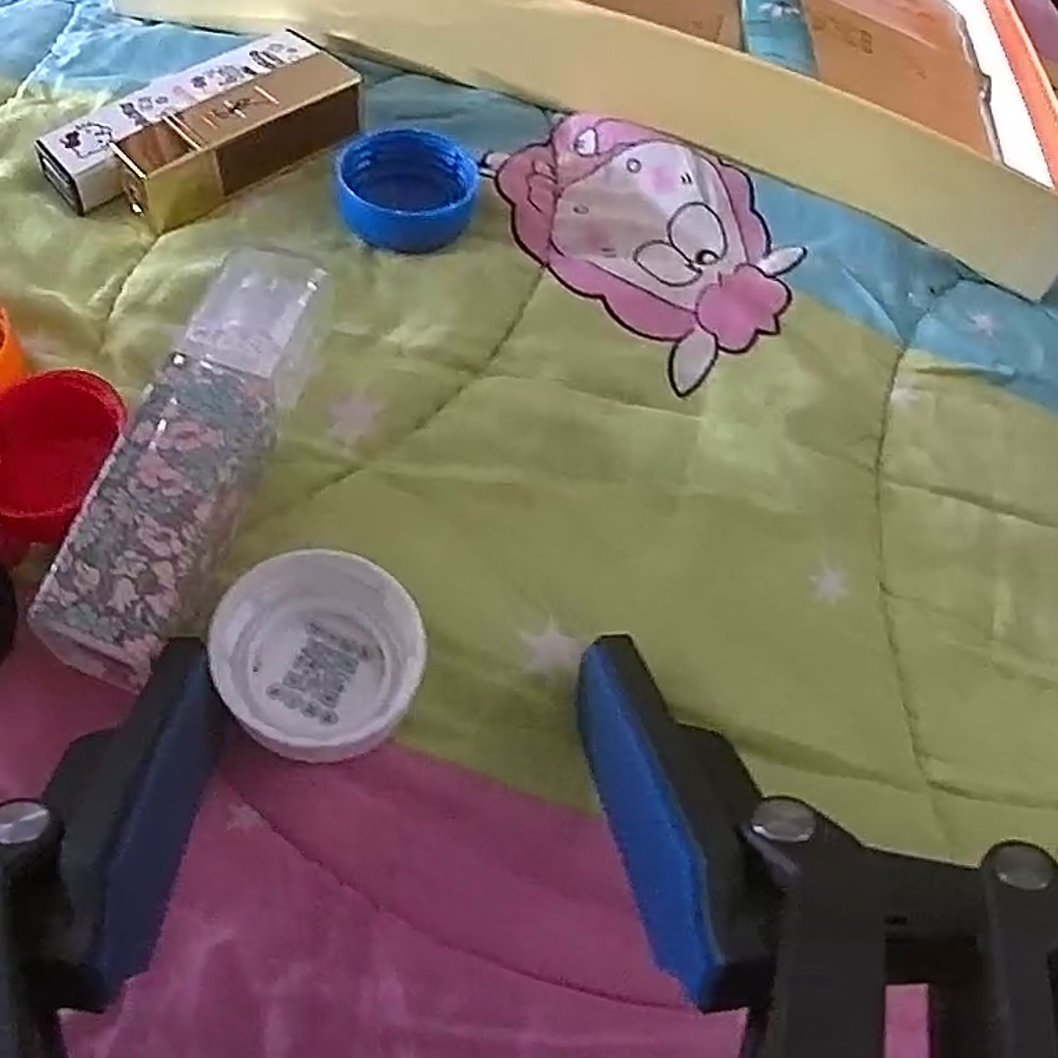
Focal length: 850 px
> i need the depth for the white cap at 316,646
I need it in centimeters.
12.2 cm
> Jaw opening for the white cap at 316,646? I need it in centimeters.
3.1 cm
